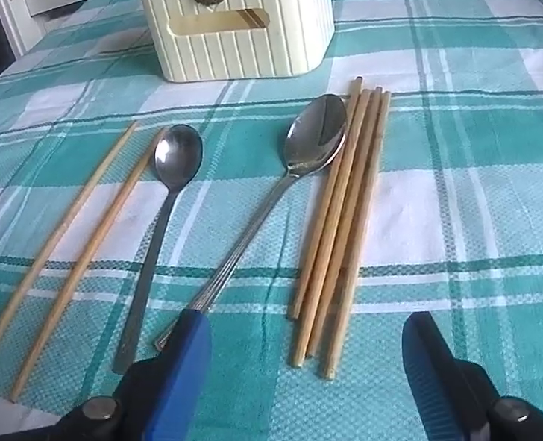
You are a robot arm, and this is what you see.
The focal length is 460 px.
Operator: Which one is farther, camera-wise: the point at (256, 166) or the cream utensil holder at (236, 10)?
Robot: The more distant is the cream utensil holder at (236, 10).
Operator: Which of the two, the point at (345, 330) or the point at (385, 24), is further from the camera?
Robot: Farther: the point at (385, 24)
Operator: Is the point at (384, 166) or is the point at (459, 341) the farther one from the camera?
Robot: The point at (384, 166) is further away.
Operator: Which is farther away in this picture, the point at (77, 145) or the point at (95, 392)?
Robot: The point at (77, 145) is further away.
Operator: How far apart, point to point, are the cream utensil holder at (236, 10) and the point at (384, 166)? Answer in inches. Roughly is fine.
Robot: Roughly 8 inches in a straight line.
Operator: From the point at (345, 330), how far is the point at (459, 341)? Answer in inches. Roughly is fine.
Robot: 2 inches
